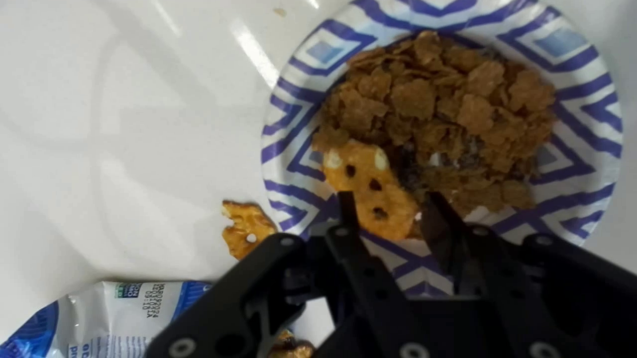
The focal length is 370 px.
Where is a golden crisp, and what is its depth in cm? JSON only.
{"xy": [388, 199], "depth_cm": 16.2}
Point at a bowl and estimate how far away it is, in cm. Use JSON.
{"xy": [589, 125], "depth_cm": 13.4}
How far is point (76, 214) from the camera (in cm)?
23.5
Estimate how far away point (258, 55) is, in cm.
18.2
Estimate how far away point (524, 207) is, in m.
0.165
